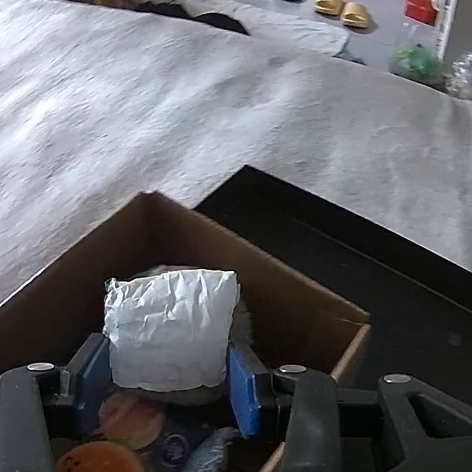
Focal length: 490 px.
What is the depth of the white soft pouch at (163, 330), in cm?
13.3
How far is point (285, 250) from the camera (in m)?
0.369
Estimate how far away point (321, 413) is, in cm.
7.6
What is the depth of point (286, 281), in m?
0.241
